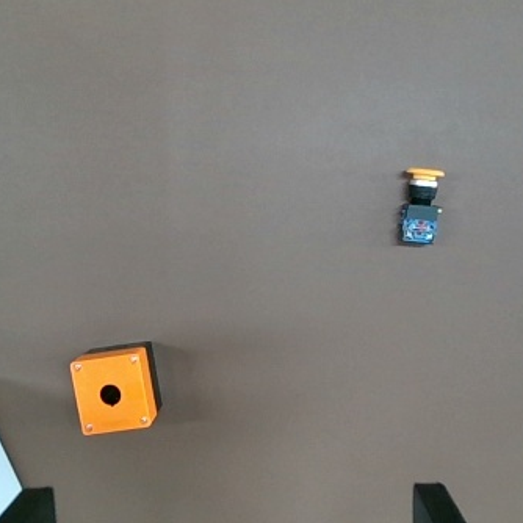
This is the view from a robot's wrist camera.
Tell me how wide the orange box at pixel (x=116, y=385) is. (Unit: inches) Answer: 3.2
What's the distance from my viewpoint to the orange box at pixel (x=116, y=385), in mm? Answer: 611
